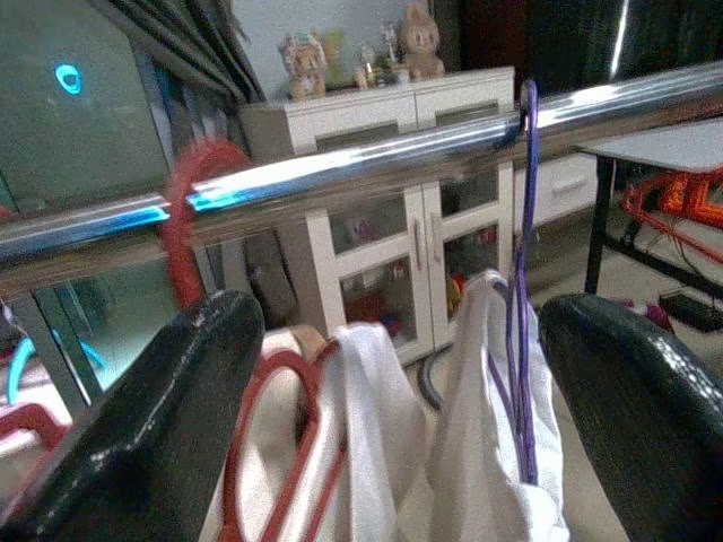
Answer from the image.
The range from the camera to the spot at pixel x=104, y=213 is fourteen centimetres.
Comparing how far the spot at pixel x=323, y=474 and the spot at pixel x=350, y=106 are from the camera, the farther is the spot at pixel x=350, y=106.
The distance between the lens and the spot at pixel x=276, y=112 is one hundred one centimetres.
